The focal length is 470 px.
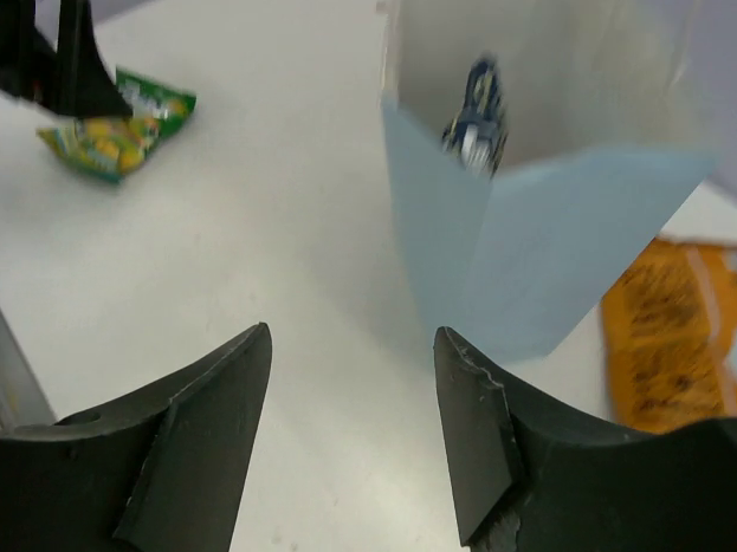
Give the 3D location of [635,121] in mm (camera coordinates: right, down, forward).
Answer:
(162, -94, 280)

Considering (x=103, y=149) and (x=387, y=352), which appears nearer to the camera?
(x=387, y=352)

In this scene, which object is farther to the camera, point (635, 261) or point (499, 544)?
point (635, 261)

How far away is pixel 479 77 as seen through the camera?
0.331m

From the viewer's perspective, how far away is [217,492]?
99 mm

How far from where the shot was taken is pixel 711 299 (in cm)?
41.7

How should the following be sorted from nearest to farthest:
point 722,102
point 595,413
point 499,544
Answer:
point 499,544 < point 595,413 < point 722,102

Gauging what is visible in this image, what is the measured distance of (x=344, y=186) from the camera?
0.551 meters

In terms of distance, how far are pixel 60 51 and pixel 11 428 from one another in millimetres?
335

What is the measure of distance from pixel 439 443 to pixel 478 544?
32.8 centimetres

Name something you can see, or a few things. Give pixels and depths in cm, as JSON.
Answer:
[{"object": "blue-and-white crinkly packet", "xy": [476, 123], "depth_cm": 30.9}]

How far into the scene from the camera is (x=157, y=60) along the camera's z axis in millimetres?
678

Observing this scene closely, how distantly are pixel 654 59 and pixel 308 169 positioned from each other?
380 mm

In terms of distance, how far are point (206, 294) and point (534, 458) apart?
1.528 feet

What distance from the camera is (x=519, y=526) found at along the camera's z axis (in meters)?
0.068

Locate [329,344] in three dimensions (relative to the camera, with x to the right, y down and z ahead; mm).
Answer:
(-38, 67, 454)

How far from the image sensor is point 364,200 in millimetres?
540

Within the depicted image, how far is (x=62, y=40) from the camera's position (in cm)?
37.2
